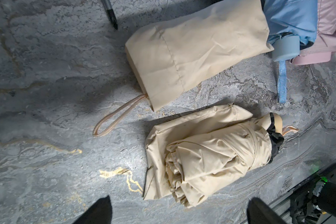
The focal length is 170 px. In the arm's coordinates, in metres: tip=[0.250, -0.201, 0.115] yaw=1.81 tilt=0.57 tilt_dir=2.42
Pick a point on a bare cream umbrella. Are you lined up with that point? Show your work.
Bare cream umbrella: at (209, 153)
Spot straight below the gripper: (136, 148)
Offset right in the picture ≈ 0.064 m
Offset up in the picture ≈ 0.000 m
Picture right, in the arm's axes = (cos(yaw), sin(yaw)) = (cos(1.81), sin(1.81)) = (-0.237, 0.972)
Picture up, in the arm's axes = (-sin(yaw), cos(yaw)) = (-0.972, -0.237)
Move = offset right × picture right + offset up × picture up = 0.064 × (-0.237, 0.972) + 0.000 × (-0.972, -0.237) = (-0.015, 0.062) m
Goal = tip + move = (0.250, -0.201) + (-0.015, 0.062) = (0.235, -0.139) m
Distance to move = √((-0.015)² + 0.062²) = 0.064 m
Lined up (within 0.02 m)? 0.064 ≥ 0.02, so no
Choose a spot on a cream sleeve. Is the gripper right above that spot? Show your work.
Cream sleeve: at (198, 43)
Spot straight below the gripper: (136, 148)
Offset right in the picture ≈ 0.051 m
Offset up in the picture ≈ 0.102 m
Picture right, in the arm's axes = (cos(yaw), sin(yaw)) = (cos(1.81), sin(1.81)) = (-0.237, 0.972)
Picture up, in the arm's axes = (-sin(yaw), cos(yaw)) = (-0.972, -0.237)
Move = offset right × picture right + offset up × picture up = 0.051 × (-0.237, 0.972) + 0.102 × (-0.972, -0.237) = (-0.111, 0.025) m
Goal = tip + move = (0.250, -0.201) + (-0.111, 0.025) = (0.139, -0.176) m
Distance to move = √((-0.111)² + 0.025²) = 0.114 m
Lined up (within 0.02 m)? 0.114 ≥ 0.02, so no
